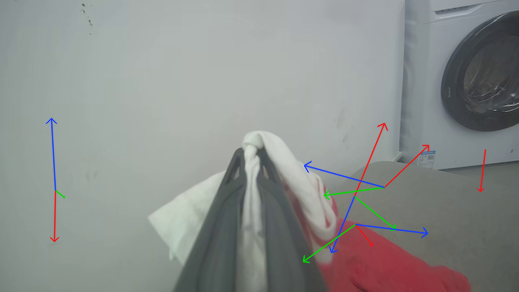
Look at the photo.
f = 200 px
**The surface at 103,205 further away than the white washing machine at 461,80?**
no

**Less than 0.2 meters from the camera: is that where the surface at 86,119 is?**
no

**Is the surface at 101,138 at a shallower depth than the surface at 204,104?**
yes

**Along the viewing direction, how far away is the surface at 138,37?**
roughly 0.360 meters

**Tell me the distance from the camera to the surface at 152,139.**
roughly 0.397 meters

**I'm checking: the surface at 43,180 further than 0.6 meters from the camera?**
no

